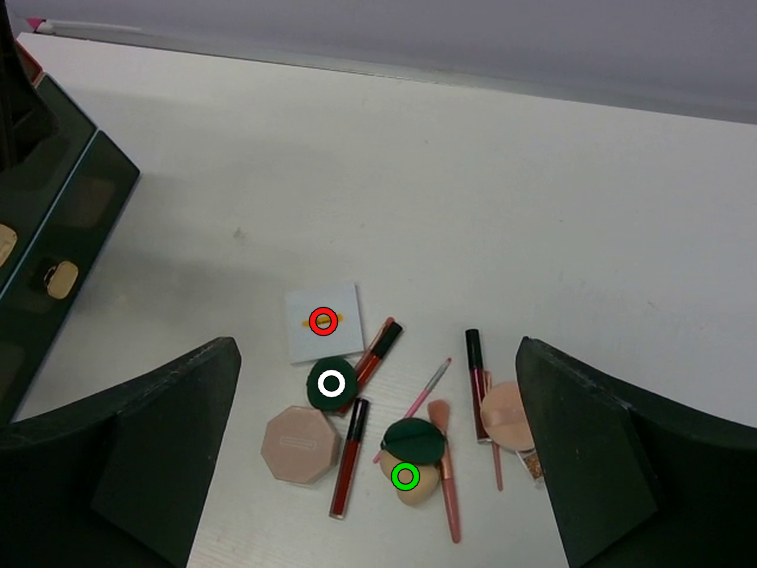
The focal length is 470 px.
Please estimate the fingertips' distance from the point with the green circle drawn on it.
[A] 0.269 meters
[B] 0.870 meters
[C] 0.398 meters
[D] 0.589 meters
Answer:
A
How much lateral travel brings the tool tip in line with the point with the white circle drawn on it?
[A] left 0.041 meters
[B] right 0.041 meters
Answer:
A
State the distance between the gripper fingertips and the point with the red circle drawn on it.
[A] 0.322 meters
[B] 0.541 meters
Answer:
A
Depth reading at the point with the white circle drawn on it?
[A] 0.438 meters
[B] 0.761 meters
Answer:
A
